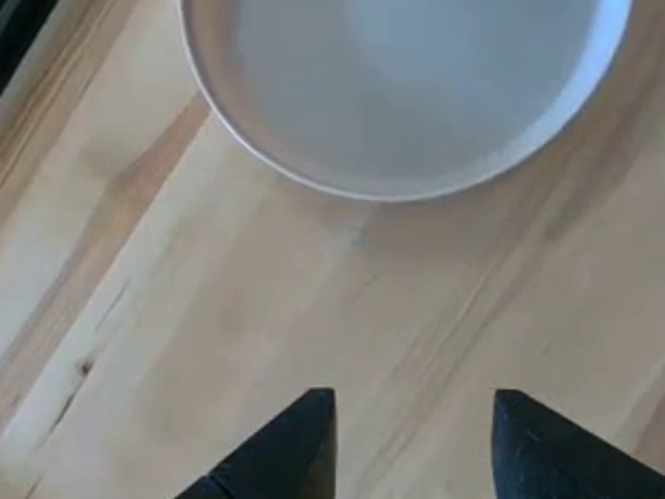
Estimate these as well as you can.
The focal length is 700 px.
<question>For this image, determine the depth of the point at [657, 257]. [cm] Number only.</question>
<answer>27.8</answer>
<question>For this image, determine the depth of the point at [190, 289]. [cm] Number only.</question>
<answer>32.1</answer>
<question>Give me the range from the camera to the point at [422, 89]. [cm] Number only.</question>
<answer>30.4</answer>
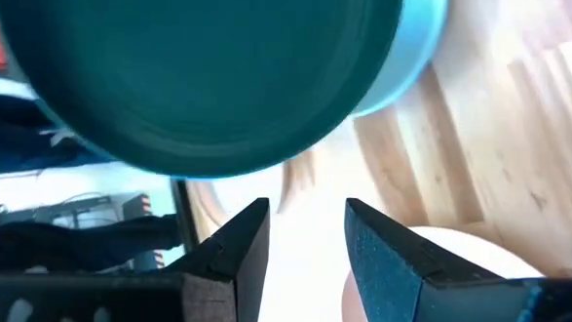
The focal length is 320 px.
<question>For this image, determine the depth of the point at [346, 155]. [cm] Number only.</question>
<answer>33.5</answer>
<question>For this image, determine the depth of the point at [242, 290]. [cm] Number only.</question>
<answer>6.2</answer>
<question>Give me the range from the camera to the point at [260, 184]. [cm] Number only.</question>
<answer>41.9</answer>
